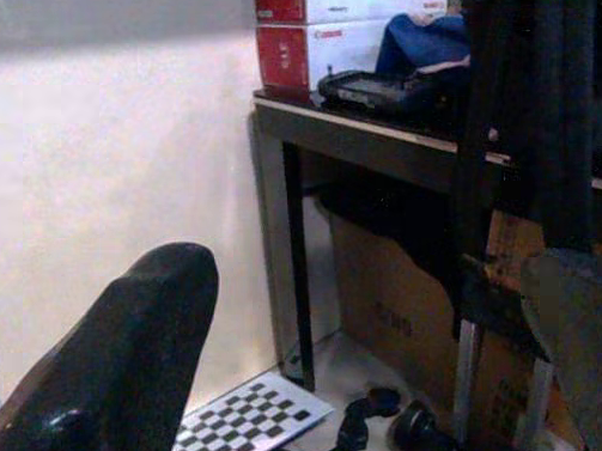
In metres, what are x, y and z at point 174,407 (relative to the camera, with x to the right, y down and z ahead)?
(-0.020, 0.029, 0.080)

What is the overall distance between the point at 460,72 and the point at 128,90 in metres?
0.501

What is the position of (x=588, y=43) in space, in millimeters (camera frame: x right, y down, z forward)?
(201, -128, 323)

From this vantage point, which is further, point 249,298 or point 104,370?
point 249,298

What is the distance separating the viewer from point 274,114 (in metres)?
0.791

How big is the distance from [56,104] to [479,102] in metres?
0.594

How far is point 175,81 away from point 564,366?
0.807 m

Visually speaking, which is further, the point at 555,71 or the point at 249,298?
the point at 249,298

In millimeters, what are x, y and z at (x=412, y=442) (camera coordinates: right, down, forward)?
(207, 402, 893)

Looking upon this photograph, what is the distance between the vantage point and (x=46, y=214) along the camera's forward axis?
0.757 meters

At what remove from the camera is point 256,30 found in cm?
85.3

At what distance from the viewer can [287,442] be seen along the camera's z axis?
0.959m

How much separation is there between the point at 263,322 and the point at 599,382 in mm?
1027

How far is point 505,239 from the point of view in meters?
0.605

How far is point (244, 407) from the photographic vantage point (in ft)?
3.323

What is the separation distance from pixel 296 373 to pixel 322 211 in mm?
362

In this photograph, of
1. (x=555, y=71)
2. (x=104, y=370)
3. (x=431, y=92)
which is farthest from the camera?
(x=431, y=92)

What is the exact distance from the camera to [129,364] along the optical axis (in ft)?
0.216

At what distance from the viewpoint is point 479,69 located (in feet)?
1.357

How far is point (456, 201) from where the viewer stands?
1.623 feet

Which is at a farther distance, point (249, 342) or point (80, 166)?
point (249, 342)

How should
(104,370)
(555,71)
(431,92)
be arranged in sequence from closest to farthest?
(104,370)
(555,71)
(431,92)

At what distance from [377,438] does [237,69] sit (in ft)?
2.452
